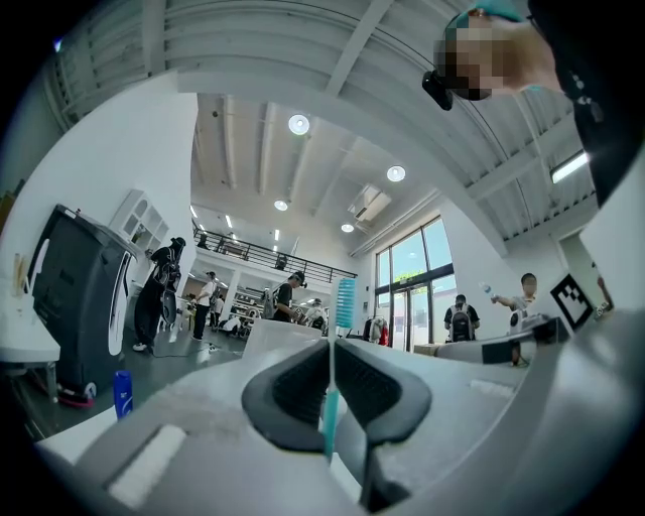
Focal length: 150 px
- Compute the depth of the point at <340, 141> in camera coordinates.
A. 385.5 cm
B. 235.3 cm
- A. 385.5 cm
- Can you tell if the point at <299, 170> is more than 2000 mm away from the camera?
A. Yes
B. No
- A. Yes
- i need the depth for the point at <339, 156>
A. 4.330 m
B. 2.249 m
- A. 4.330 m
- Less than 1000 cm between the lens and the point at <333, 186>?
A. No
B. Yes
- B. Yes
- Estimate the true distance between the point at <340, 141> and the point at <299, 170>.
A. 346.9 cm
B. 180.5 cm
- B. 180.5 cm
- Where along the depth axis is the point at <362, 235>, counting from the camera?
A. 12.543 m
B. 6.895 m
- B. 6.895 m
